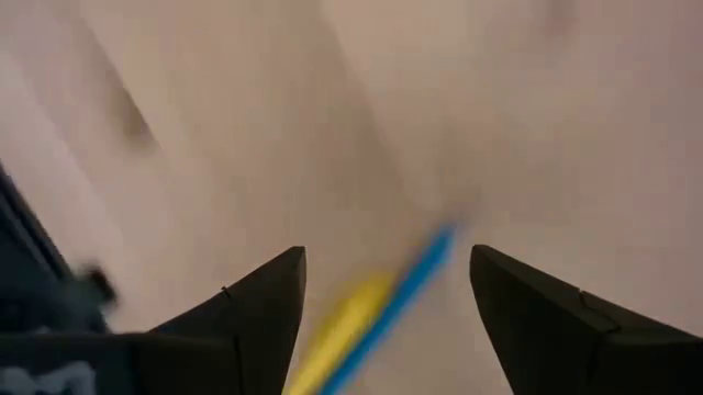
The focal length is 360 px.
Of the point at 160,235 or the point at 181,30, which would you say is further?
the point at 160,235

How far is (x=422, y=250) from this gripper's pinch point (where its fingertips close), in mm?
40

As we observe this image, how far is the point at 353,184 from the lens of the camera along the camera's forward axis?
14.4 cm

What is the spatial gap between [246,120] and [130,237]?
9.1cm

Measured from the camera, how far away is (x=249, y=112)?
0.14 m

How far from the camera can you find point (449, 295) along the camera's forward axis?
0.15 metres

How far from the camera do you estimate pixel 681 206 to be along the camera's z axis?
0.12 m

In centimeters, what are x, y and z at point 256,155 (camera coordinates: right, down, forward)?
(-4.1, -1.8, 15.0)

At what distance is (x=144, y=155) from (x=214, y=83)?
0.05 metres

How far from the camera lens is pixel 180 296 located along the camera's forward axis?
17.9cm

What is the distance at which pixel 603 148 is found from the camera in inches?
4.77

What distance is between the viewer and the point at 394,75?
0.424ft

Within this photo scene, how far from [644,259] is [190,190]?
0.609 feet

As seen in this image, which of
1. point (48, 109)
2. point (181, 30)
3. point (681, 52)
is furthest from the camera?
point (48, 109)

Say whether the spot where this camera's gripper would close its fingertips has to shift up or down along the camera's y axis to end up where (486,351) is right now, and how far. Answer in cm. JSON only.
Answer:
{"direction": "down", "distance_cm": 4.7}

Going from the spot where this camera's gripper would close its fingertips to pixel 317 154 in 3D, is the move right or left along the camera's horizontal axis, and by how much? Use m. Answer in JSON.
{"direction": "left", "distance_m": 0.025}

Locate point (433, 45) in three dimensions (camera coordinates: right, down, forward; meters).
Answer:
(0.028, -0.054, 0.124)

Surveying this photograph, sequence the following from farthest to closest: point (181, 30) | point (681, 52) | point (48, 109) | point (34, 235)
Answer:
1. point (34, 235)
2. point (48, 109)
3. point (181, 30)
4. point (681, 52)

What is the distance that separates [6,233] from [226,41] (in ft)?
0.54

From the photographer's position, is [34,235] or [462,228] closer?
[462,228]

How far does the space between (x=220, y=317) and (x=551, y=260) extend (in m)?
0.12

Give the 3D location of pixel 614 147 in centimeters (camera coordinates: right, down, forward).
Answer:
(9.0, -1.8, 12.0)

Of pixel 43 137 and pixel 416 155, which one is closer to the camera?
pixel 416 155

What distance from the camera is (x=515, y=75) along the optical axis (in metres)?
0.12

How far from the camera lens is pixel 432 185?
0.450 ft

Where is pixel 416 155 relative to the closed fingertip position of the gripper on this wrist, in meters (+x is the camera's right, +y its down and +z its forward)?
(0.014, -0.035, 0.026)
